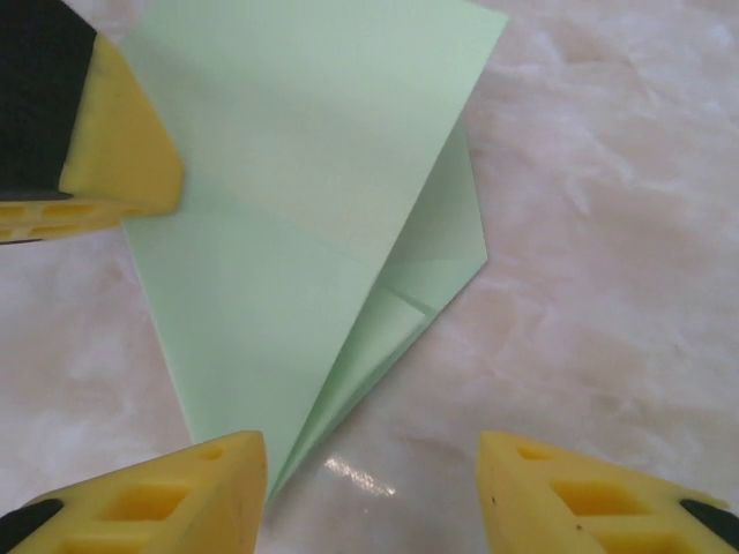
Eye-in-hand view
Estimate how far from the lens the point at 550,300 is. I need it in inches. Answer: I'd estimate 6.8 inches.
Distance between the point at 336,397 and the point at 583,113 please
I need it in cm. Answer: Around 17.5 centimetres.
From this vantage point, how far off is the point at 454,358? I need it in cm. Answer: 16.5 centimetres or so.
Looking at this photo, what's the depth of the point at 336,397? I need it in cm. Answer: Approximately 14.4 centimetres.
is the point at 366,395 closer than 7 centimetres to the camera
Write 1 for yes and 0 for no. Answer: 0
